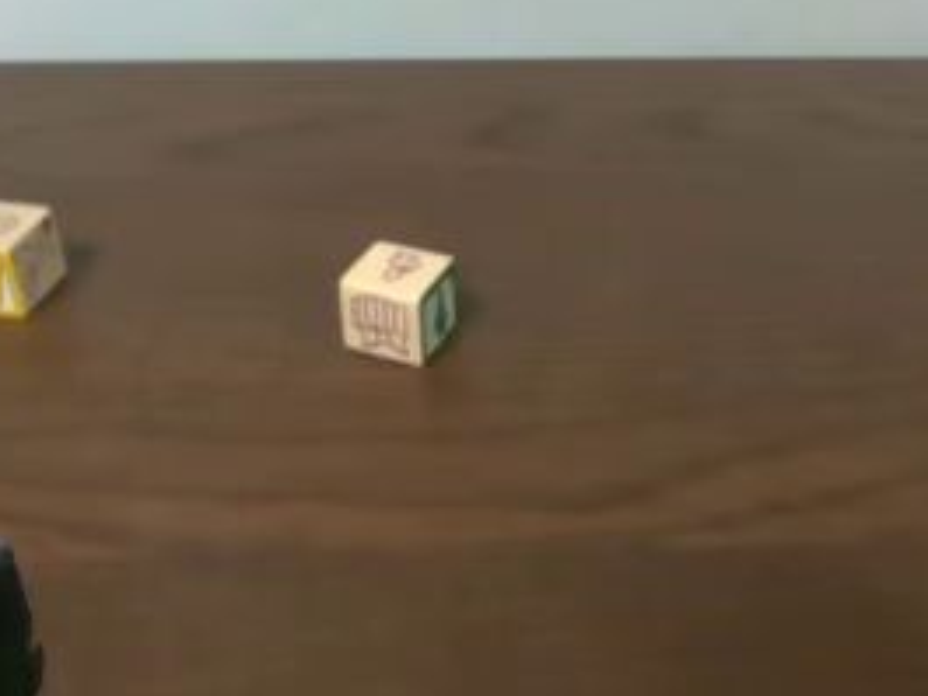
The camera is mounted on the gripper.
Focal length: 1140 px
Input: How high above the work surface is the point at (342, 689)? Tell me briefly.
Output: Measured up from the work surface, the point at (342, 689) is at 0.000 meters.
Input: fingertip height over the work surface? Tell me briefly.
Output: The fingertips are 0.166 meters off the work surface.
